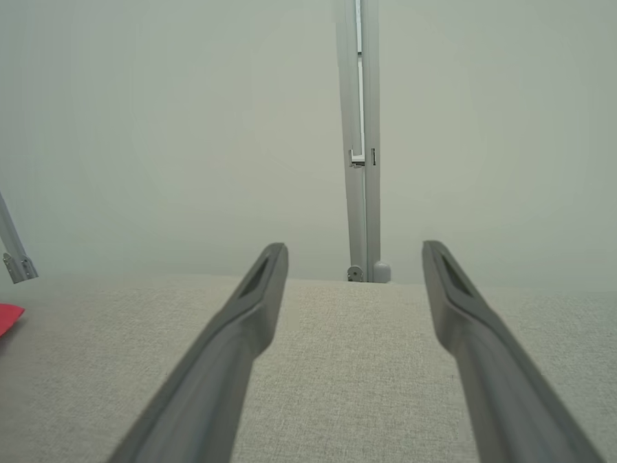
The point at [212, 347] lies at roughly 0.075 meters from the camera.
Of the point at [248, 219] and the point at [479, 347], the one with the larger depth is the point at [248, 219].
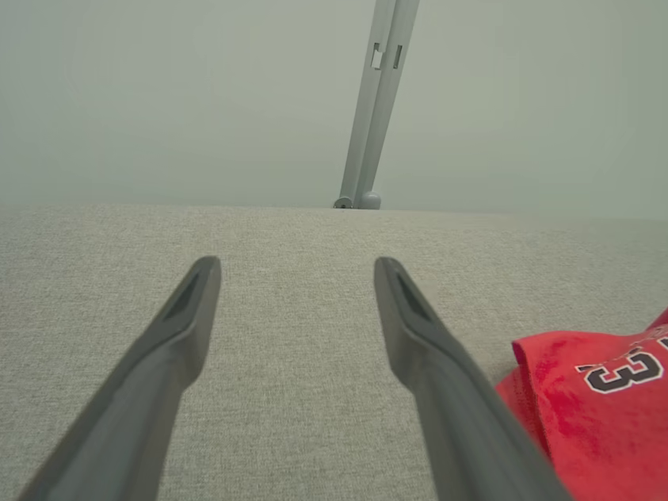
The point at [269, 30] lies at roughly 0.556 meters from the camera.
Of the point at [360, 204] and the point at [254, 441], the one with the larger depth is the point at [360, 204].
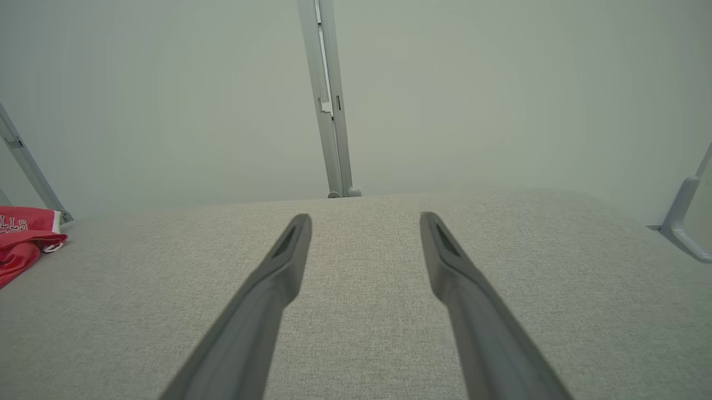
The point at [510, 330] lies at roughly 0.062 meters from the camera.
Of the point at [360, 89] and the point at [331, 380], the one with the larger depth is the point at [360, 89].
